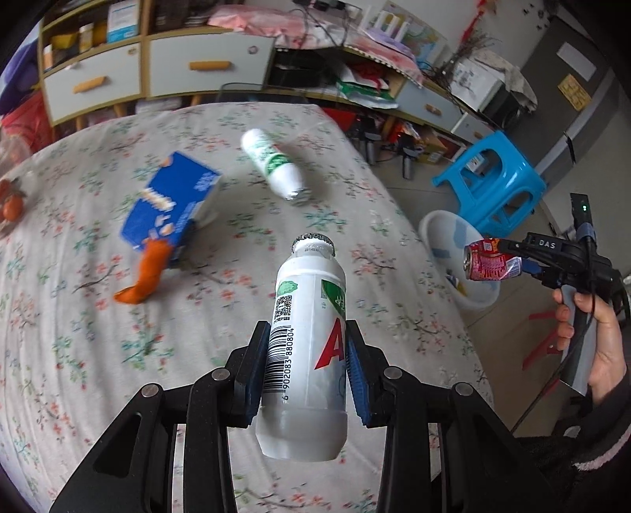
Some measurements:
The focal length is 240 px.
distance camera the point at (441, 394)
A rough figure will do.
It's roughly 7 centimetres from the lens.
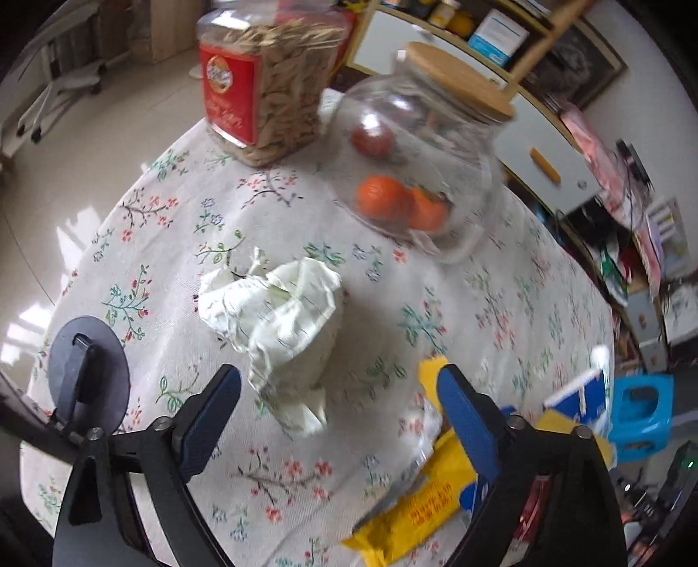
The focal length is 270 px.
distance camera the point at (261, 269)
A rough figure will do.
It's roughly 15 centimetres from the lens.
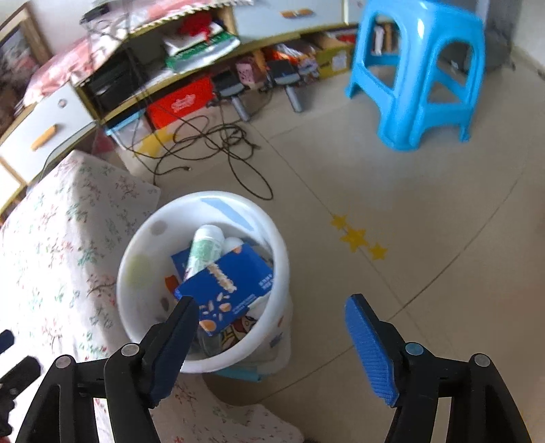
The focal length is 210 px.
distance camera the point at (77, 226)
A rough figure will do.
It's roughly 25 centimetres from the lens.
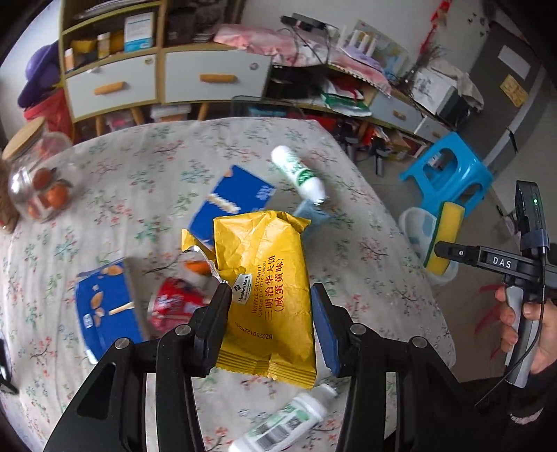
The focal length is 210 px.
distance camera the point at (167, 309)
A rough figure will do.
It's roughly 14 centimetres from the lens.
